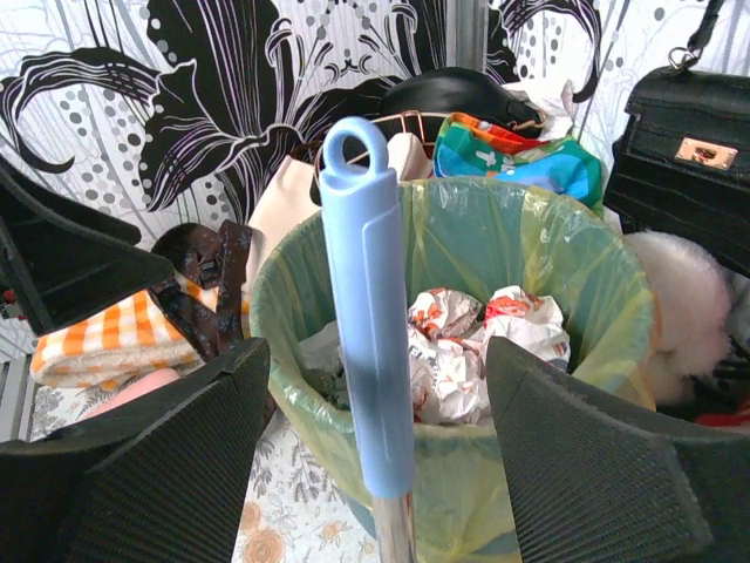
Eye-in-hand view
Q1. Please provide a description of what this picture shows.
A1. A utensil with a light blue handle is held upright between dark gripper fingers in front of a lined bin containing crumpled wrappers, with bags, fabrics and a black-and-white floral backdrop behind it.

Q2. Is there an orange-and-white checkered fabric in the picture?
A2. Yes, an orange-and-white checkered fabric is visible.

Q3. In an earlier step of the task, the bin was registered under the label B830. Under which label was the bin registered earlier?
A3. Label B830

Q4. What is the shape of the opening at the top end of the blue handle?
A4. The opening is rounded, forming a loop.

Q5. How far must the fingertips go to be at the thin translucent yellow-green trash bag at pixel (586,293)?
A5. Around 23.7 centimeters to the thin translucent yellow-green trash bag at pixel (586,293).

